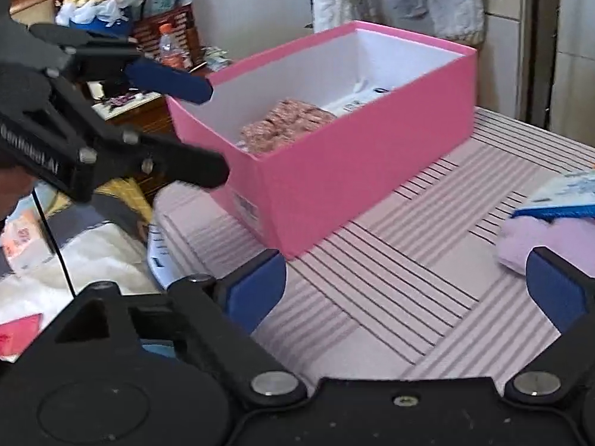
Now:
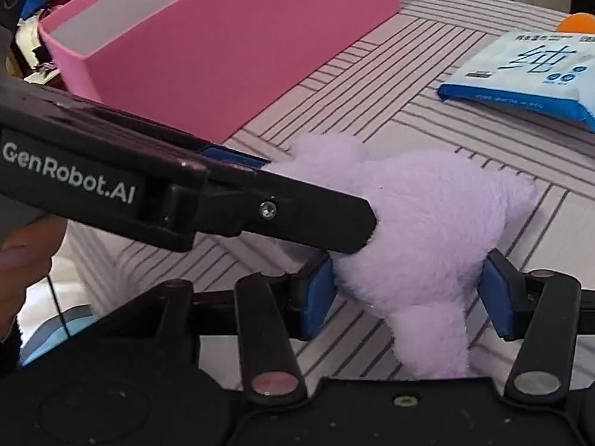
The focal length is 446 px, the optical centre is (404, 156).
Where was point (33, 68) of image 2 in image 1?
[97, 99]
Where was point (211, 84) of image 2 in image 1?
[337, 187]
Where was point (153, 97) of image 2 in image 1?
[297, 193]
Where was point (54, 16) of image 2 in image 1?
hidden
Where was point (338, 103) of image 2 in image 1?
[428, 212]
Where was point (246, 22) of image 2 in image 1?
[369, 143]
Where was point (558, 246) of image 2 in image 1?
hidden
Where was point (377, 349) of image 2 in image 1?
hidden
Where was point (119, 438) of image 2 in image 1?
on the gripper
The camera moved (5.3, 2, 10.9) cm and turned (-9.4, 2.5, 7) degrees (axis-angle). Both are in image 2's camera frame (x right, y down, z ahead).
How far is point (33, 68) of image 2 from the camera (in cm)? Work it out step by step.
In image 1: (97, 99)
Lens distortion: too large to triangulate
Depth by eye ≈ 88.0 cm
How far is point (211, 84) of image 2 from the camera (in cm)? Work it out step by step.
In image 1: (337, 187)
Lens distortion: too large to triangulate
Depth by eye ≈ 27.5 cm
